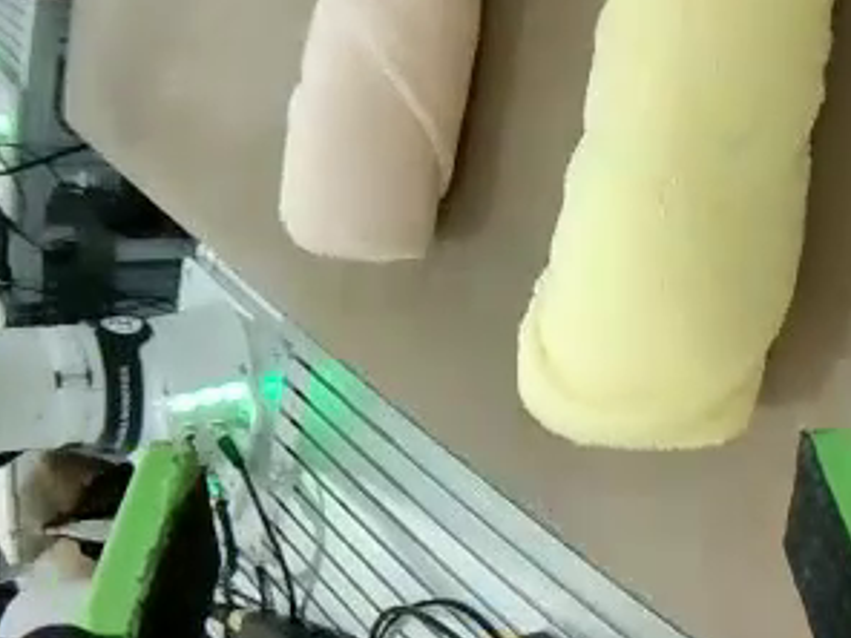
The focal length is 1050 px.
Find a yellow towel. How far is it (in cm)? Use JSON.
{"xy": [705, 148], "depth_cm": 29.8}
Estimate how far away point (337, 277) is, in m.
0.56
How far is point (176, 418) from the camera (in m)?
0.89
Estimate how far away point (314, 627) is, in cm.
87.6
